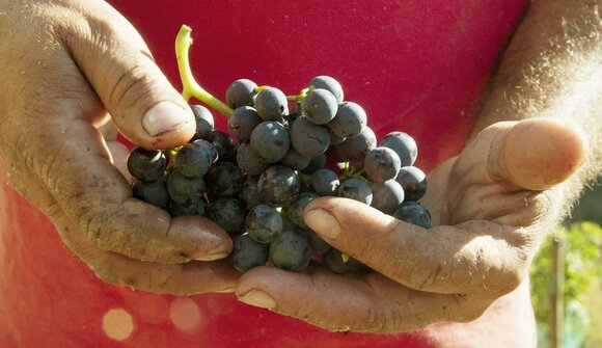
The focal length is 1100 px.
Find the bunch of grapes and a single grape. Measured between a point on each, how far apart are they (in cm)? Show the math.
Bunch of grapes: pixel (281, 171), depth ~ 39.8 cm
Single grape: pixel (290, 251), depth ~ 40.2 cm
Difference in the image plane ~ 2.9 cm
Depth difference = 40.2 - 39.8 = 0.4 cm
Straight-line distance = sqrt(difference in the image plane**2 + depth difference**2) = sqrt(2.9**2 + 0.4**2) = 2.9 cm
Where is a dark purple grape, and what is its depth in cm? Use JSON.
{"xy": [341, 263], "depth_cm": 41.9}
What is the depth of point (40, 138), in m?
0.385
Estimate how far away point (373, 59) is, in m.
0.490
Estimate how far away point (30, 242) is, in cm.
49.7
